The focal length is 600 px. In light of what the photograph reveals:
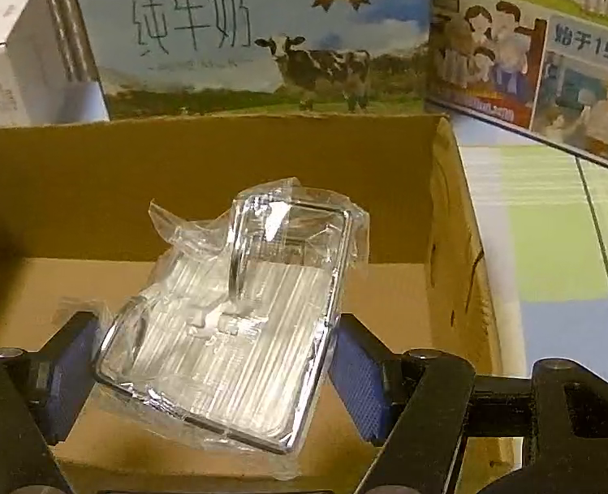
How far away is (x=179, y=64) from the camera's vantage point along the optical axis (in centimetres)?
46.3

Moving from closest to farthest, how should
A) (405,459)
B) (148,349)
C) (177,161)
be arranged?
(405,459) → (148,349) → (177,161)

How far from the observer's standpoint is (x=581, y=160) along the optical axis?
19.91 inches

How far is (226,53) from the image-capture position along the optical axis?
0.460 metres

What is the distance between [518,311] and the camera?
16.04 inches

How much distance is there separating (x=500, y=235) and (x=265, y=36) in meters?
0.239

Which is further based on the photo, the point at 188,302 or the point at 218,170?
the point at 218,170

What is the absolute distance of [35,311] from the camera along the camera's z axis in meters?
0.416

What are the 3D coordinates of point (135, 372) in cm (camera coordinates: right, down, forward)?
(-3.5, 2.8, 12.5)

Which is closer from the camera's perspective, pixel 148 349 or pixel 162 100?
pixel 148 349

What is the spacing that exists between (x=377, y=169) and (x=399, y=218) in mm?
44

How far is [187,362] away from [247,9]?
36.8cm

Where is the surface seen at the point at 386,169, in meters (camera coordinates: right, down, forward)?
(0.052, -0.047, 0.373)

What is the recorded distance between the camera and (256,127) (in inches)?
13.87

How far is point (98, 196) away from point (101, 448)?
0.169 meters

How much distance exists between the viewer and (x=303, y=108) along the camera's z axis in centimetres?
50.0

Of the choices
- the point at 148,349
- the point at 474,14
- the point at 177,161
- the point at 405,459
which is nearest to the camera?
the point at 405,459

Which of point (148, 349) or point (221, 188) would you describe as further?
point (221, 188)

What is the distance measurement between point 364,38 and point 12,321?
0.346 metres

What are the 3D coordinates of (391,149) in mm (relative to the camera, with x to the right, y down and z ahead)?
(53, -57, 361)

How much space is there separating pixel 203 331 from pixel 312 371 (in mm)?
25

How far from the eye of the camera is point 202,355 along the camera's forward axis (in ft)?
0.420

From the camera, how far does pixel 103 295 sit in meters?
0.425
